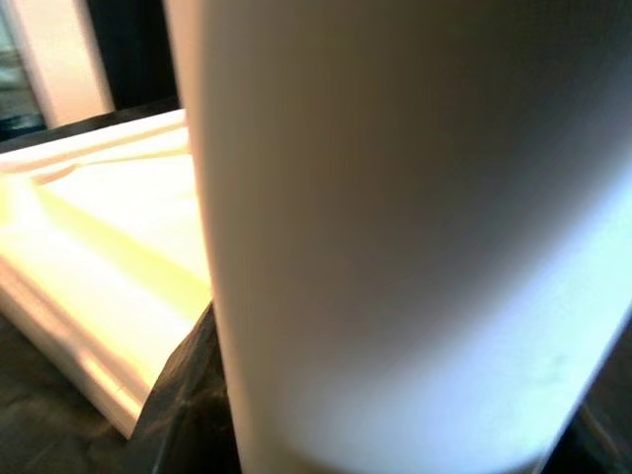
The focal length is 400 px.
Tell me how far into the scene pixel (x=205, y=438) sits, measured from the camera. [millimeters]
61 mm
What's the distance to pixel (x=527, y=161) from the camera position? [millimeters]
45 mm
Quick check: how far is pixel (x=350, y=363) from pixel (x=287, y=213)? [millimeters]
23 mm
